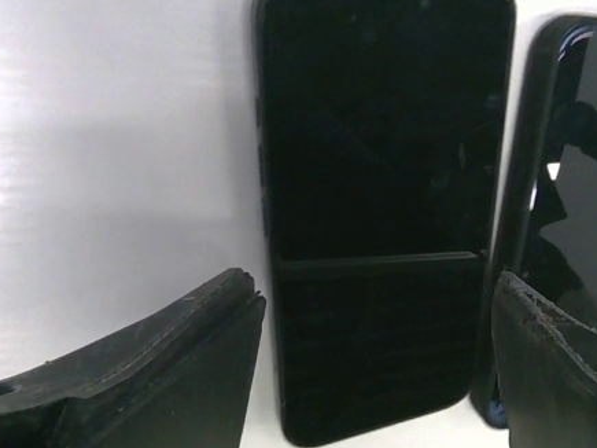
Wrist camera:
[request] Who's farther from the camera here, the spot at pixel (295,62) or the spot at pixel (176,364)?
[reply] the spot at pixel (295,62)
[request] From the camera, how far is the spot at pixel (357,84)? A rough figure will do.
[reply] 6 inches
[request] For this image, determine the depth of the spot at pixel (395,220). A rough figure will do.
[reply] 7 inches
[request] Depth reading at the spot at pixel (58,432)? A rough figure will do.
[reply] 3 inches
